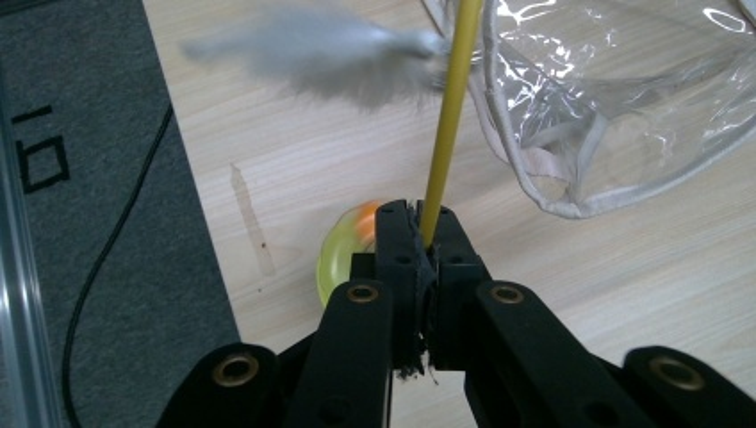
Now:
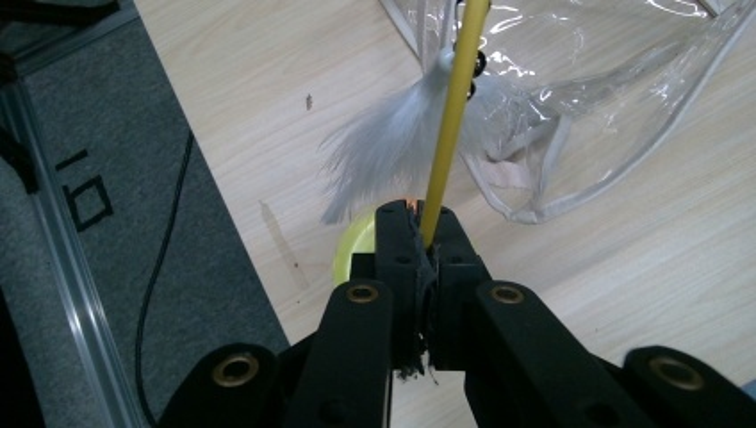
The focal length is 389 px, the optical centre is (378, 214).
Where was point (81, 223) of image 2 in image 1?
[30, 184]
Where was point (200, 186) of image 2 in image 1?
[172, 163]
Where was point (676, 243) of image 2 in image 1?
[705, 277]
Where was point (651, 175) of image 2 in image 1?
[683, 197]
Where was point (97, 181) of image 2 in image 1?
[57, 141]
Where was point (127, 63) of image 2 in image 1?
[113, 22]
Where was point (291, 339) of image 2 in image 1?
[244, 334]
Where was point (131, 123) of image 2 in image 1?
[106, 86]
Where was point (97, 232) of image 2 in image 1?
[47, 197]
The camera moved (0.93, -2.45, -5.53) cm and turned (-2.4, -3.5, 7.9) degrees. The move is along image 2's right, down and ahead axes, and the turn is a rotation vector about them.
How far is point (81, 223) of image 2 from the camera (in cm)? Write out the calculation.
In image 1: (30, 184)
Lens distortion: small
Corrected for the turn = (30, 184) rotated by (2.4, 3.5, -7.9) degrees = (68, 214)
Parallax in x = 68 - 81 = -13 px
Pixels from centre = 68 - 378 = -310 px
Depth = (focal length * move right - pixels from centre * move ahead) / parallax = (389 * 0.93 - (-310) * (-5.53)) / (-13) = (361.77 - 1714.3) / (-13) = -1352.53 / (-13) = 104.0 cm
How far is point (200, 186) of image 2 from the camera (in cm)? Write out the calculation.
In image 1: (172, 163)
Lens distortion: small
Corrected for the turn = (172, 163) rotated by (2.4, 3.5, -7.9) degrees = (195, 175)
Parallax in y = 175 - 186 = -11 px
Pixels from centre = 175 - 214 = -39 px
Depth = (focal length * move down - pixels from centre * move ahead) / parallax = (389 * (-2.45) - (-39) * (-5.53)) / (-11) = (-953.05 - 215.67) / (-11) = -1168.72 / (-11) = 106.2 cm
